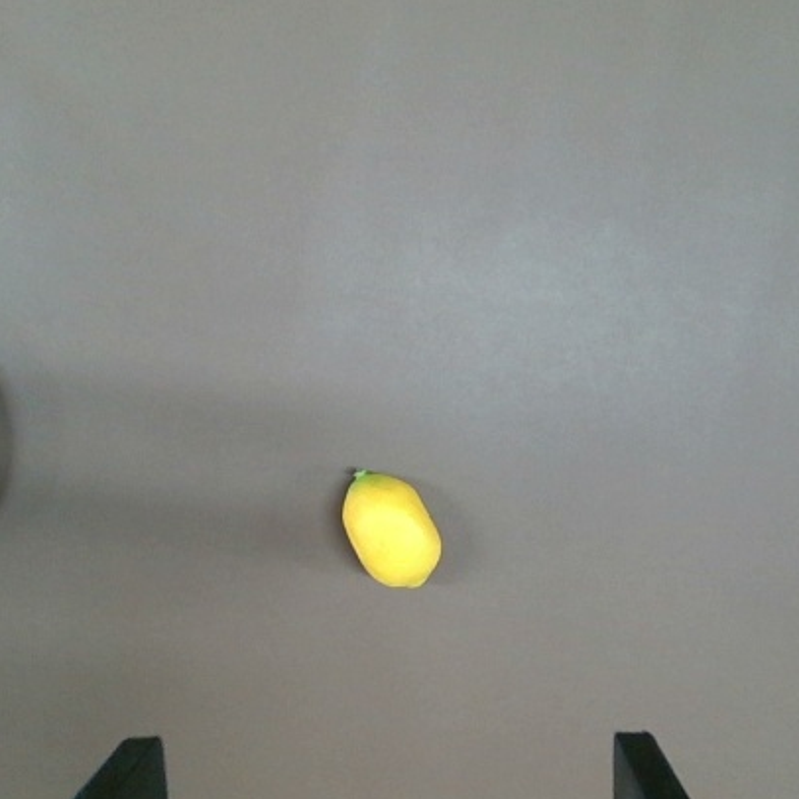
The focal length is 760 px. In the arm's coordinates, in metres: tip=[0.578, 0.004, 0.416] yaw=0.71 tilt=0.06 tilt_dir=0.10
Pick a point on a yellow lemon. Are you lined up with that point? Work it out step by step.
Yellow lemon: at (394, 538)
Spot straight below the gripper: (396, 465)
Offset right in the picture: about -0.002 m
Offset up in the picture: about -0.042 m
Picture right, in the arm's axes = (cos(yaw), sin(yaw)) = (cos(0.71), sin(0.71)) = (0.758, 0.652)
Picture up, in the arm's axes = (-sin(yaw), cos(yaw)) = (-0.652, 0.758)
Move = offset right * picture right + offset up * picture up = -0.002 * (0.758, 0.652) + (-0.042) * (-0.652, 0.758) = (0.026, -0.033) m
New position = tip + move = (0.578, 0.004) + (0.026, -0.033) = (0.604, -0.029) m
Length of the move = sqrt(0.026^2 + (-0.033)^2) = 0.042 m
Lined up (within 0.02 m)? 0.042 >= 0.02, so no
